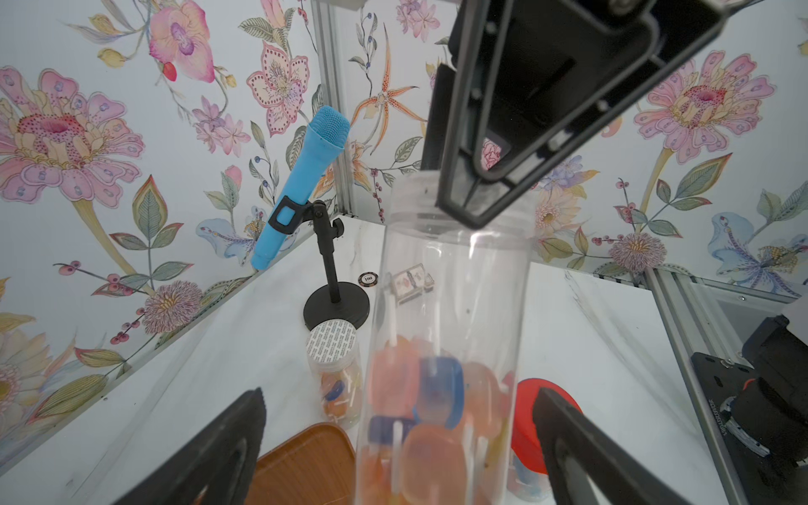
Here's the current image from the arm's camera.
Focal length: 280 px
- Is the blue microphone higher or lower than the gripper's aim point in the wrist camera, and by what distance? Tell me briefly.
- Go 4.9 centimeters up.
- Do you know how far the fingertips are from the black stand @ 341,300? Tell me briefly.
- Around 40.6 centimeters to the black stand @ 341,300.
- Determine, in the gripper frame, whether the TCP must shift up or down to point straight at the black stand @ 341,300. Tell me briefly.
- Move the gripper down.
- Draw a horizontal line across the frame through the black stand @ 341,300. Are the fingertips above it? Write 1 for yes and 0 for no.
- 0.
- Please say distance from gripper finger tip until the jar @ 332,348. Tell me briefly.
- roughly 21.2 centimeters
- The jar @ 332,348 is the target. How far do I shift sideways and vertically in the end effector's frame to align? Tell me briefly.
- Move the gripper 6.9 centimeters left and 13.0 centimeters down.
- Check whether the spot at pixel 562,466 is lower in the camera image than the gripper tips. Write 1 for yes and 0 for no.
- 1.
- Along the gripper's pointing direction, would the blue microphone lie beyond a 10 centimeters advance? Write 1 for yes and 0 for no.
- 1
